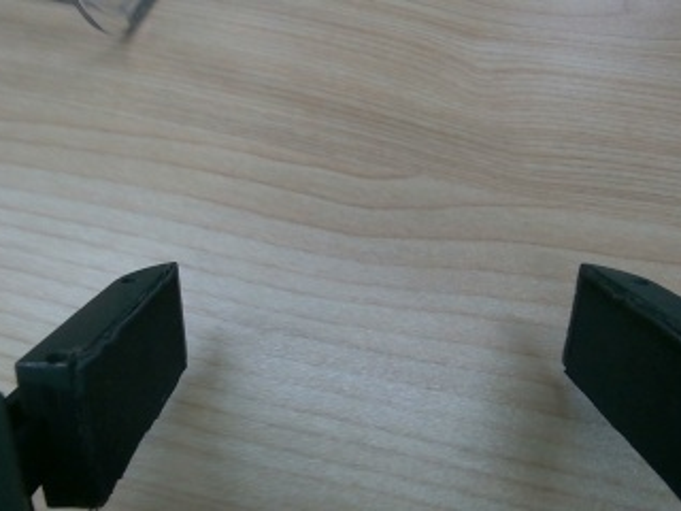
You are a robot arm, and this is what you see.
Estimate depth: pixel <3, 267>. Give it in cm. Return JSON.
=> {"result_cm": 11.7}
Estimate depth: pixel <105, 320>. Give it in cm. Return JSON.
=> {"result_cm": 6.6}
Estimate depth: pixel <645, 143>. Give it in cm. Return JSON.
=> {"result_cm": 13.8}
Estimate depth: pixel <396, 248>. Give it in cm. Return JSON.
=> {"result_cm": 12.1}
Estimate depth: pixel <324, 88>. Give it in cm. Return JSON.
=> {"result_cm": 14.6}
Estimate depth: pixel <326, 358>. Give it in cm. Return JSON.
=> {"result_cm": 10.8}
